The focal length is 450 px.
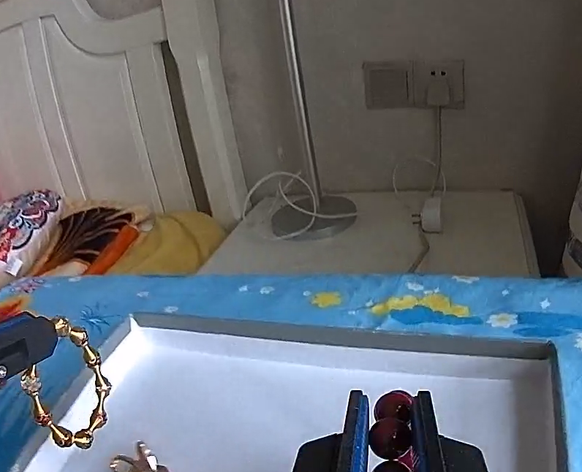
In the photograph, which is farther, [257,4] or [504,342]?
[257,4]

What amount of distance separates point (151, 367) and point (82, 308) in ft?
0.43

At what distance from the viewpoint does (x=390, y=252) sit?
2.123 feet

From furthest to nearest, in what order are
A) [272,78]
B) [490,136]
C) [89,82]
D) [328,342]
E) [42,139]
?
[42,139], [89,82], [272,78], [490,136], [328,342]

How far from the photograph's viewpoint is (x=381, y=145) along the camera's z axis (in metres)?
0.80

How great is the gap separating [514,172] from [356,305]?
1.882 ft

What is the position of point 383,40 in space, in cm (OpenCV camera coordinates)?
(14.3, -34.0, 71.4)

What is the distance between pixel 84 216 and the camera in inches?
36.16

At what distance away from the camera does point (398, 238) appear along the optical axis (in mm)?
675

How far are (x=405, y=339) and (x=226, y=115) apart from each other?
2.271 feet

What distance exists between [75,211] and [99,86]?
289 mm

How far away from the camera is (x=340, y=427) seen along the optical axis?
22.8cm

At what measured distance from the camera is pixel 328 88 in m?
0.79

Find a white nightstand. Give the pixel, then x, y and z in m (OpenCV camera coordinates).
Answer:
(384, 238), at (0.143, 0.003, 0.684)

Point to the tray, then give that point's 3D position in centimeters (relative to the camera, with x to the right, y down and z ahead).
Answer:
[274, 391], at (-1.2, 9.3, 26.0)

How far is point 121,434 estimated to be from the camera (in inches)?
10.00

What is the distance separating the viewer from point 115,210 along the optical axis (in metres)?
0.92

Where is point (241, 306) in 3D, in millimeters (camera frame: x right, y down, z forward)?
(-39, 53, 343)

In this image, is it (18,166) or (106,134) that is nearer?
(106,134)
